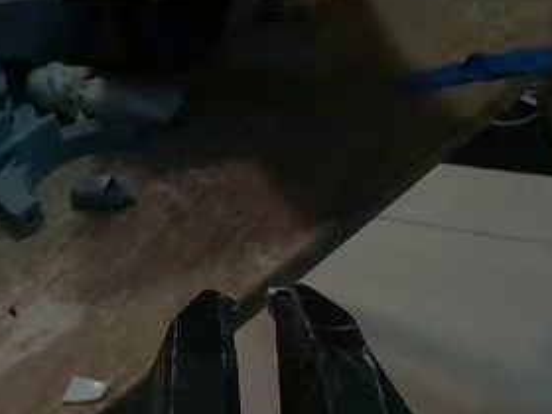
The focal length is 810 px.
What's the z-distance of the surface at (204, 103) from the camera?
a. 16.7 cm
b. 29.6 cm
b
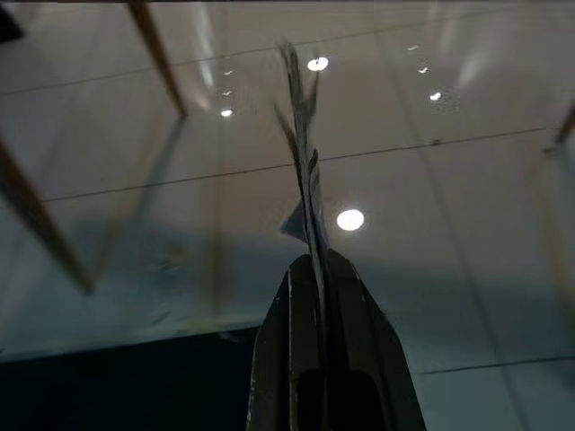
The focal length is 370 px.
What's the z-distance of the surface at (94, 292) from the camera?
a. 85.9 cm
b. 139.4 cm
c. 52.9 cm
d. 32.6 cm
a
